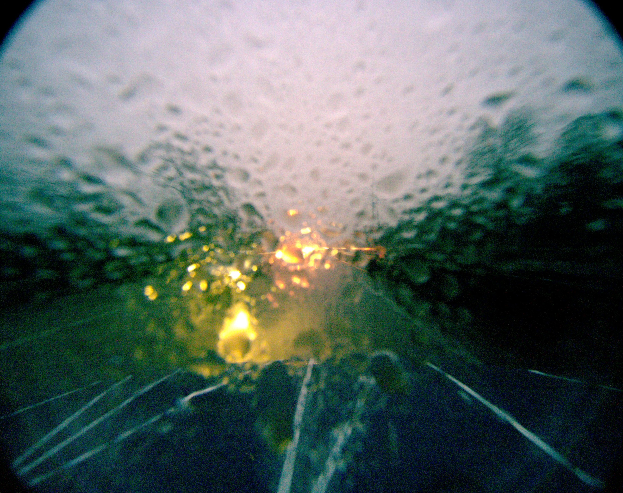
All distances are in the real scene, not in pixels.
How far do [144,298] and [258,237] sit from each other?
72423 mm

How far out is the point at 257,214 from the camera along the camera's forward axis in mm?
75601

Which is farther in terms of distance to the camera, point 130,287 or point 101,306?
point 130,287

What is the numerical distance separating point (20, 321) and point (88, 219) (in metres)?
22.0

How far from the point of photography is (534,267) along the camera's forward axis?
3.95m

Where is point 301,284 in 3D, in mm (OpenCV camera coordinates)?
(-376, 1180, 7308)

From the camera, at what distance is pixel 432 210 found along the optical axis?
210 ft

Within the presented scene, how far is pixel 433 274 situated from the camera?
7127 millimetres

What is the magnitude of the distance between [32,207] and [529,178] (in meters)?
64.5

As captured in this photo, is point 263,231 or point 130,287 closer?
point 130,287

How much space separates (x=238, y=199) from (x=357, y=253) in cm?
2970

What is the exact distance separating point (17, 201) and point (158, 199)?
15650mm

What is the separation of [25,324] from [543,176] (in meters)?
53.4

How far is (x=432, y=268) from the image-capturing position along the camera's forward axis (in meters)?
7.24

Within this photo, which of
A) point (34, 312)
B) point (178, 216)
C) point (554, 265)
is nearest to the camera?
point (554, 265)

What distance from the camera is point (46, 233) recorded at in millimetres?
23175

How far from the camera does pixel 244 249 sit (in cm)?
7081

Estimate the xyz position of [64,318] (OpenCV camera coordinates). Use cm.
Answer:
(-678, 189, 597)

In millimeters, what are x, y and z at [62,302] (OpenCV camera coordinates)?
(-8988, 1919, 7869)

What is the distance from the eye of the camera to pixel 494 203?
3880 centimetres

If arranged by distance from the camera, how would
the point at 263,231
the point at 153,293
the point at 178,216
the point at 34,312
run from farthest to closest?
1. the point at 263,231
2. the point at 178,216
3. the point at 153,293
4. the point at 34,312

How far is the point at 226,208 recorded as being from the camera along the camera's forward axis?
39.8m
